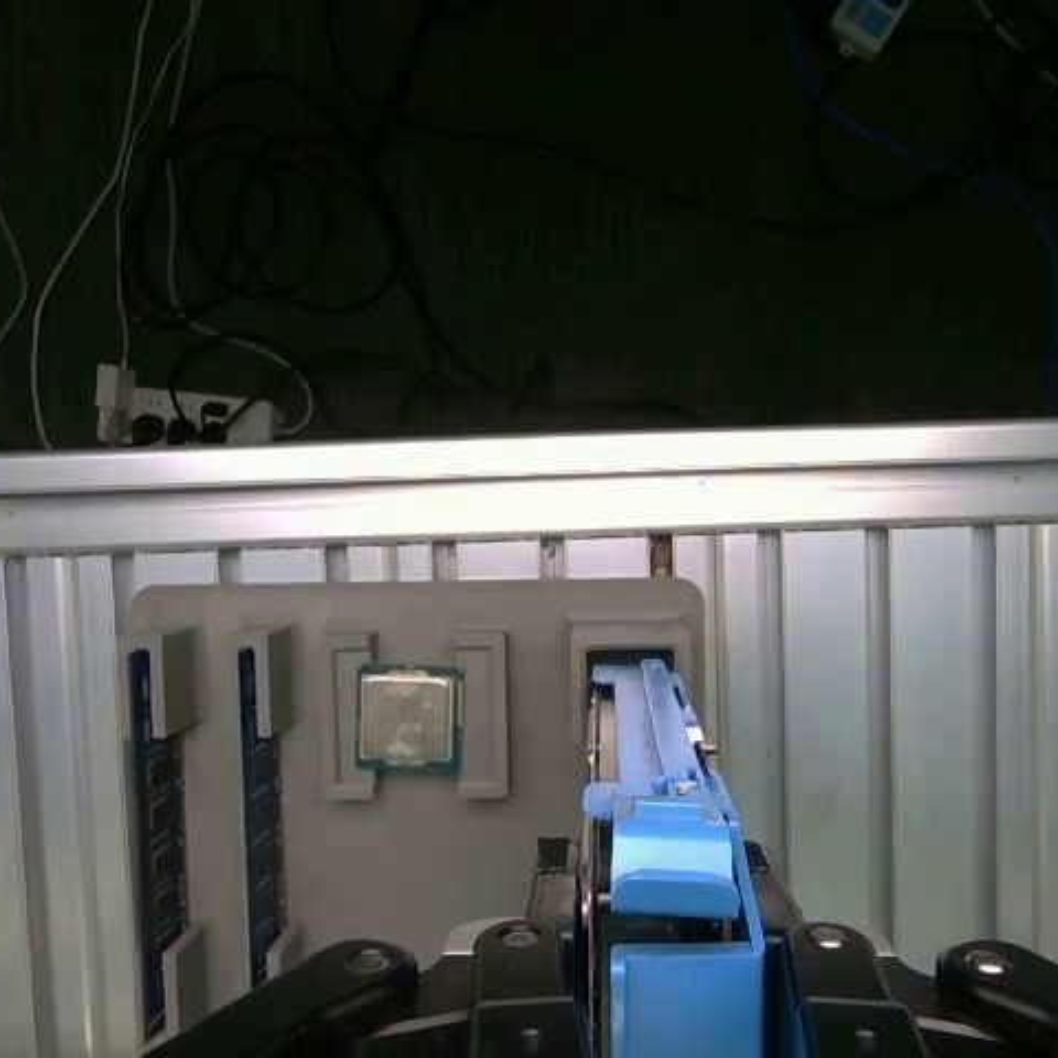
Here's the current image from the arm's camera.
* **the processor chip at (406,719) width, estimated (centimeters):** 3.5
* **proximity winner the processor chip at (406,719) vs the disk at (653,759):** disk
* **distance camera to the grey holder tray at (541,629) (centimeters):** 31.6
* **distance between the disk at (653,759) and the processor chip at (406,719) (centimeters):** 15.3
